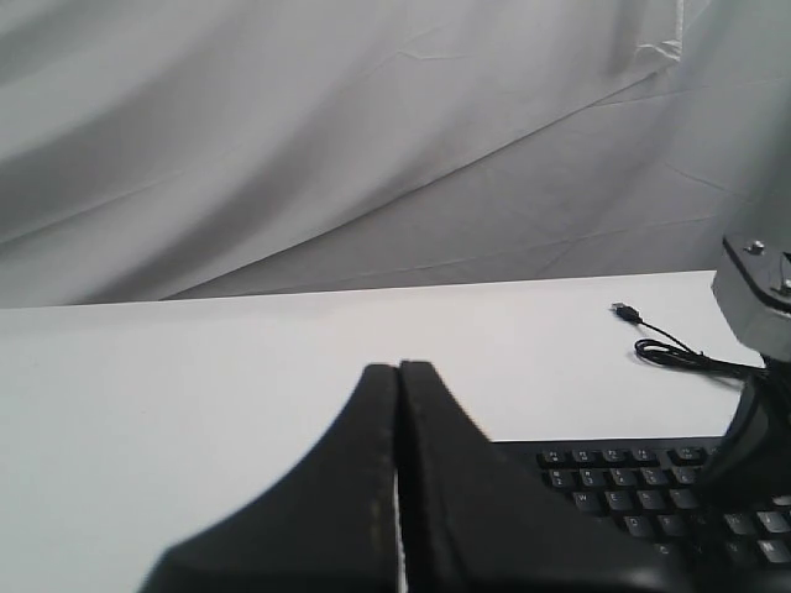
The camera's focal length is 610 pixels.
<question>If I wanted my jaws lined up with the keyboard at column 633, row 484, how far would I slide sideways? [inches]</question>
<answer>4.1 right</answer>
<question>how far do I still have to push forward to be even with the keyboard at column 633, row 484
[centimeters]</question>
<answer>12.1</answer>
